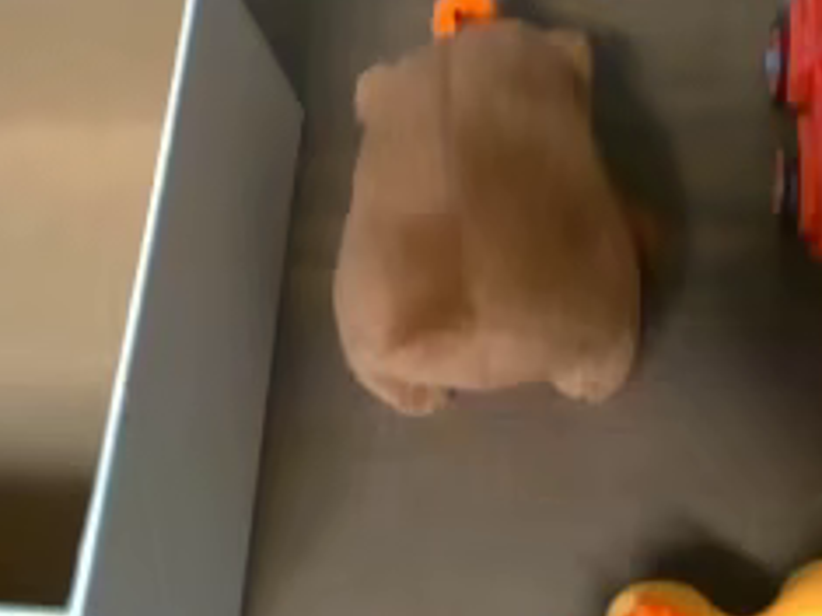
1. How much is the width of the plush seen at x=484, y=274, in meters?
0.072m.
